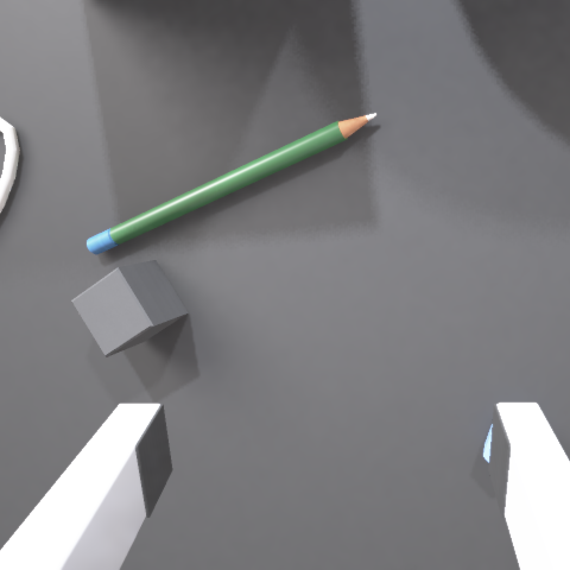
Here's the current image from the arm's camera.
Input: In your own frame, how far and which ways do you need to move to touch the pen (centimetres)? Roughly is fine.
Output: 4 to the left, 4 up, 10 forward
Input: How far to go forward till I'm level with the block (centimetres)? Roughly is fine. Just the number.
Output: 9
Input: After a 20 cm push forward along its pointing axis, is the end effector still shy of point (454, 16)? True or false?
Output: False
Input: Tell me whether the hand should shift up or down, as the wrist camera sees it, to point at point (454, 16).
Output: up
Input: What's the move from fingertips to point (165, 517), per gripper axis (centimetres)? Roughly is fine.
Output: 8 to the left, 10 down, 9 forward
Input: Report the distance point (344, 399) lies ahead of the fingertips along the gripper's heading. Answer in centimetres. Roughly is fine. Just the number.
Output: 8
Input: does the gripper need to shift left to line up with the block
True or false?
Output: True
Input: Is the tool tip left of point (454, 16)? True or false?
Output: True
